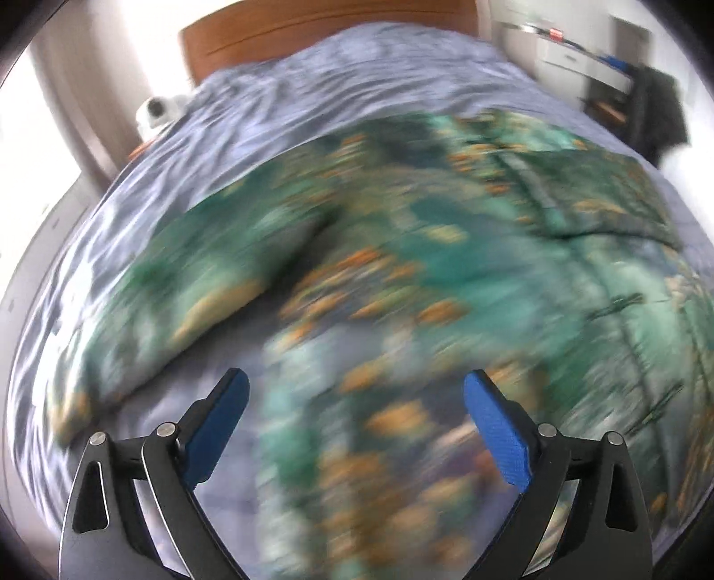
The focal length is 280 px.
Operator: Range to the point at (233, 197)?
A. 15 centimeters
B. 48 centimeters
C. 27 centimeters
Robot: C.
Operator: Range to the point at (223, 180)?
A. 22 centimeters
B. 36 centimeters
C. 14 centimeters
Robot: B.
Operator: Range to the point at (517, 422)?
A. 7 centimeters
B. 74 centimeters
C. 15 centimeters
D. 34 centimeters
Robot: A.
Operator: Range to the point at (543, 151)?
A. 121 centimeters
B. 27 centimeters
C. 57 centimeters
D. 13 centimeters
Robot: B.
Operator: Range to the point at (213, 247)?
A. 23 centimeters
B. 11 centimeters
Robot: A.
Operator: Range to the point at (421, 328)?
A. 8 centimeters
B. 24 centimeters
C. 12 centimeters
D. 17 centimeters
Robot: D.
